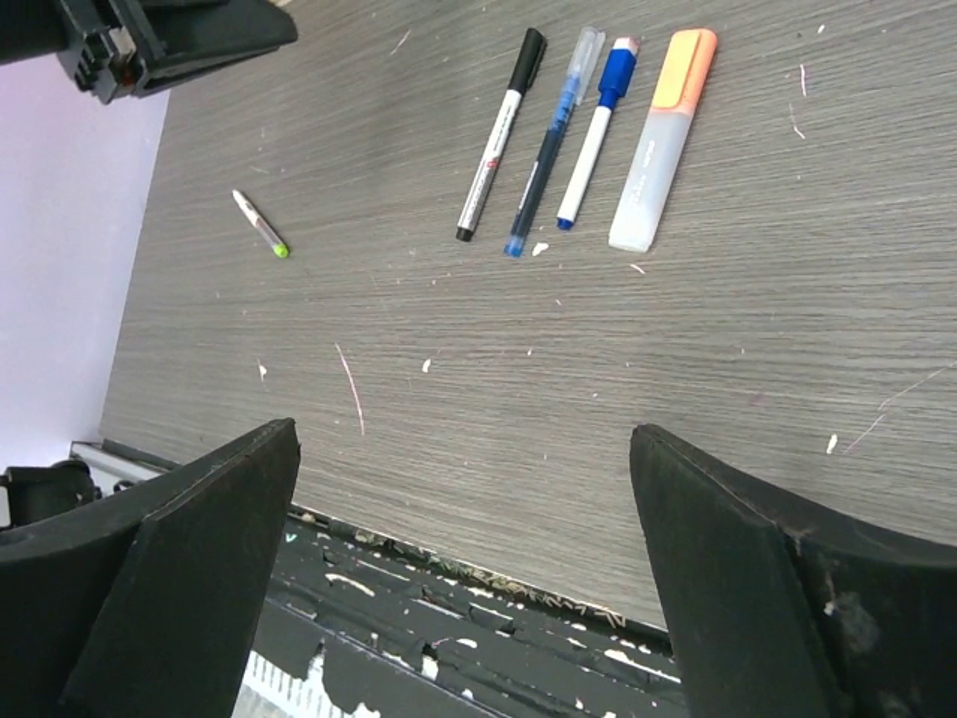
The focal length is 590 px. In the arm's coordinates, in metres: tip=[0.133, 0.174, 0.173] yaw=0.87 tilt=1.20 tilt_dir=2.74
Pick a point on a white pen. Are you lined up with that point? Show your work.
White pen: pixel (622, 59)
Where the gripper would land if it went straight down: (680, 466)
Gap right in the image: about -0.010 m
Gap up in the image: about 0.222 m
Image right, in the arm's axes = (cos(yaw), sin(yaw)) = (cos(0.87), sin(0.87)) = (0.645, 0.764)
Image up, in the arm's axes = (-sin(yaw), cos(yaw)) = (-0.764, 0.645)
Move = gap right * image right + gap up * image up = -0.010 * (0.645, 0.764) + 0.222 * (-0.764, 0.645) = (-0.176, 0.136) m
New position = tip + move = (0.133, 0.174) + (-0.176, 0.136) = (-0.043, 0.310) m
Distance to move = sqrt((-0.176)^2 + 0.136^2) = 0.222 m
Lined up (within 0.02 m)? 0.222 >= 0.02, so no
